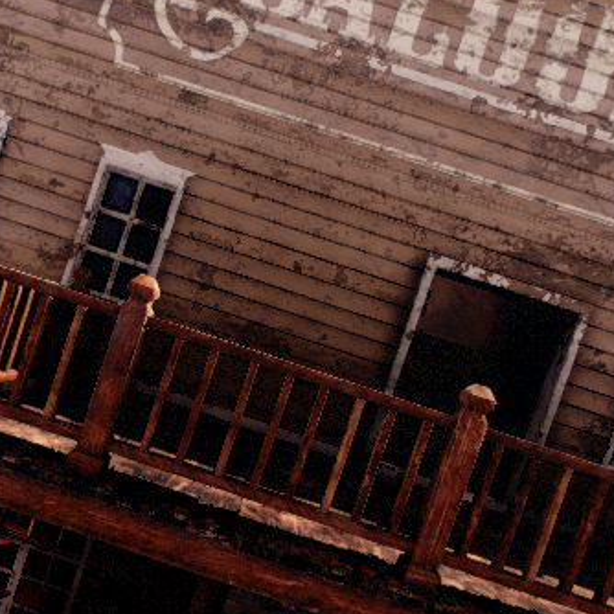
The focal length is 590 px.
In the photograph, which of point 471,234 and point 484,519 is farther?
point 471,234

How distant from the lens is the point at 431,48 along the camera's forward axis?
6.61 m

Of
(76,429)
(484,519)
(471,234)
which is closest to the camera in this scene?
(76,429)

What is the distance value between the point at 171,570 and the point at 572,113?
6424 mm

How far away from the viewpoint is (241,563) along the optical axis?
9.51ft

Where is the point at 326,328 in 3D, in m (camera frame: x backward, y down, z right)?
(-6.31, 0.25, 0.18)

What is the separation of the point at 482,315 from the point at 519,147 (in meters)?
3.78

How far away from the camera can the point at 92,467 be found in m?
2.98

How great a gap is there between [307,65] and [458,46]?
1575mm

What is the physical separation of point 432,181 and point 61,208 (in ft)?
13.0

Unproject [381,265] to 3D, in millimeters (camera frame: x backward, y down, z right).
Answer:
(-6399, -402, 759)

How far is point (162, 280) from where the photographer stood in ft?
20.4

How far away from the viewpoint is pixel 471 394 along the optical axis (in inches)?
125

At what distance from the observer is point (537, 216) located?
6.55m

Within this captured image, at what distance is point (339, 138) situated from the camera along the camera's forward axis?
21.3 ft

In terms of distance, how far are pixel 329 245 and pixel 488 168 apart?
183cm

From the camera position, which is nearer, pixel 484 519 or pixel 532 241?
pixel 484 519

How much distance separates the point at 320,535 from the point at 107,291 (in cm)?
391

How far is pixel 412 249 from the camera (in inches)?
253

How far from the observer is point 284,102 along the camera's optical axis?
6.46m

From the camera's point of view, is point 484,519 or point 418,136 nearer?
point 484,519

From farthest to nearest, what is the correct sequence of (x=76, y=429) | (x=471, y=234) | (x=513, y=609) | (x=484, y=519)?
1. (x=471, y=234)
2. (x=484, y=519)
3. (x=513, y=609)
4. (x=76, y=429)

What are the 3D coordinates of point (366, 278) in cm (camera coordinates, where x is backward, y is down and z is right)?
(-638, -27, 61)
